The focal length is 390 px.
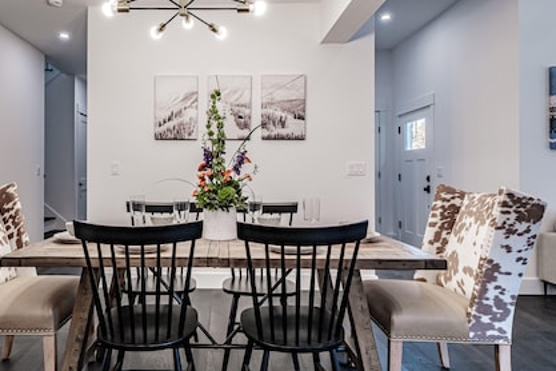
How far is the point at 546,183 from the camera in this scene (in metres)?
3.68

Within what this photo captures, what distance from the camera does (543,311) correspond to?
335cm

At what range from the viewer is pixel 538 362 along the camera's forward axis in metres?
2.47

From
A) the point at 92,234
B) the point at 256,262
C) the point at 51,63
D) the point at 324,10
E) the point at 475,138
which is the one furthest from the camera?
the point at 51,63

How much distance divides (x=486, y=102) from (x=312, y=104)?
1.65 metres

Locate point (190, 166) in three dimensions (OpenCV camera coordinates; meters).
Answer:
(-0.84, -0.19, 3.62)

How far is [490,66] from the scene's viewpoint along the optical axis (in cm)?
393

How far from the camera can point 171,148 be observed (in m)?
3.58

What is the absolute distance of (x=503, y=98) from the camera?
3774mm

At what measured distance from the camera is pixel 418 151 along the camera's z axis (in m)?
5.32

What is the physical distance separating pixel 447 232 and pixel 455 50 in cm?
297

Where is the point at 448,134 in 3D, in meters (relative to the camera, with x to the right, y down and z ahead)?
(1.84, -0.58, 4.63)

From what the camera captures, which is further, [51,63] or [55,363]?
[51,63]

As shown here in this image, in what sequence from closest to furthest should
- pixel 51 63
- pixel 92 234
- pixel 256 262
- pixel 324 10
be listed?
1. pixel 92 234
2. pixel 256 262
3. pixel 324 10
4. pixel 51 63

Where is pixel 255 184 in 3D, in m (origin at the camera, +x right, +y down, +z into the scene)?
(-0.23, -0.01, 3.66)

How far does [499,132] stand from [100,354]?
3.71 metres

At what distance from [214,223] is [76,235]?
70cm

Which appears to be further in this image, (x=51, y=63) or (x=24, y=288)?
(x=51, y=63)

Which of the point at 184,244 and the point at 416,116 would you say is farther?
the point at 416,116

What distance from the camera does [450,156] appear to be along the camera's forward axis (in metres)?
4.61

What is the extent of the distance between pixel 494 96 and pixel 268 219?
2.83m

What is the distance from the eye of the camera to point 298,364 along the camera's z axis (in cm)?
211

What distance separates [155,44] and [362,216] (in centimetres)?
251
